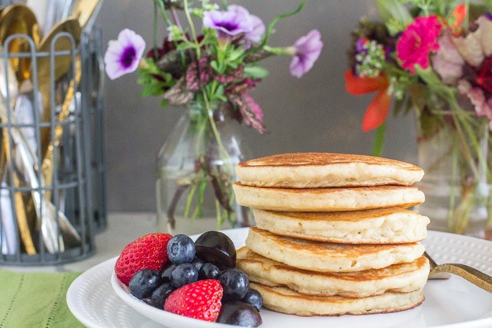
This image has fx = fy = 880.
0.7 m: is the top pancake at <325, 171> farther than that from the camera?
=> no
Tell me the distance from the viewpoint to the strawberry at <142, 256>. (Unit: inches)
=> ~19.3 in
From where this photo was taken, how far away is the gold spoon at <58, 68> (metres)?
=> ~0.642 m
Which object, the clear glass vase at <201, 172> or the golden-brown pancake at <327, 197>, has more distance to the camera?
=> the clear glass vase
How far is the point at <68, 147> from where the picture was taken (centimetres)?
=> ~72.6 cm
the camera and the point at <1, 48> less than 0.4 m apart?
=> no
